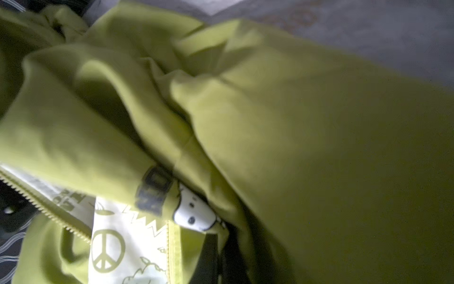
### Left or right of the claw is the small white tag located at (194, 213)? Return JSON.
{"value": "left"}

